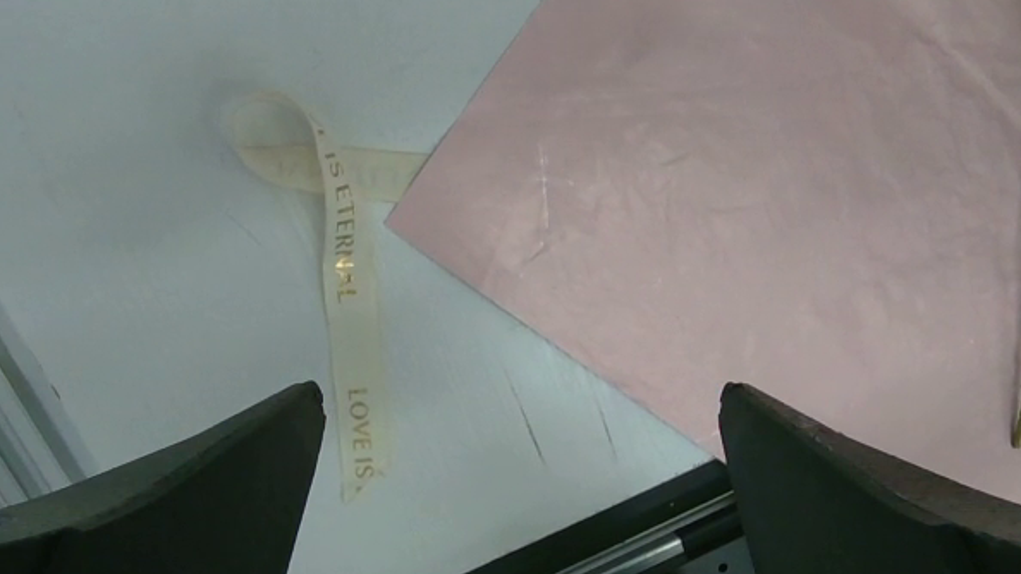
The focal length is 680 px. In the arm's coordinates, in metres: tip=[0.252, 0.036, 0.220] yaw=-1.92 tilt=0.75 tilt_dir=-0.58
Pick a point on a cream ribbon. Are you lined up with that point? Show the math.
Cream ribbon: pixel (353, 177)
Going straight down, the gripper lands at: (442, 293)
Gap right in the picture ≈ -0.042 m
Gap up in the picture ≈ 0.058 m
Picture right, in the arm's axes = (cos(yaw), sin(yaw)) = (cos(-1.92), sin(-1.92)) = (-0.342, -0.940)
Picture up, in the arm's axes = (-sin(yaw), cos(yaw)) = (0.940, -0.342)
Move = gap right · picture right + gap up · picture up = -0.042 · (-0.342, -0.940) + 0.058 · (0.940, -0.342) = (0.069, 0.020) m
New position = tip + move = (0.252, 0.036) + (0.069, 0.020) = (0.321, 0.056) m
Distance to move = √(0.069² + 0.020²) = 0.072 m
Lined up (within 0.02 m)? 0.072 ≥ 0.02, so no
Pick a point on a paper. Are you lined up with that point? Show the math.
Paper: pixel (765, 148)
Going straight down, the gripper lands at: (442, 293)
Gap right in the picture ≈ 0.176 m
Gap up in the picture ≈ 0.075 m
Picture right, in the arm's axes = (cos(yaw), sin(yaw)) = (cos(-1.92), sin(-1.92)) = (-0.342, -0.940)
Picture up, in the arm's axes = (-sin(yaw), cos(yaw)) = (0.940, -0.342)
Move = gap right · picture right + gap up · picture up = 0.176 · (-0.342, -0.940) + 0.075 · (0.940, -0.342) = (0.010, -0.191) m
New position = tip + move = (0.252, 0.036) + (0.010, -0.191) = (0.262, -0.155) m
Distance to move = √(0.010² + (-0.191)²) = 0.191 m
Lined up (within 0.02 m)? 0.191 ≥ 0.02, so no
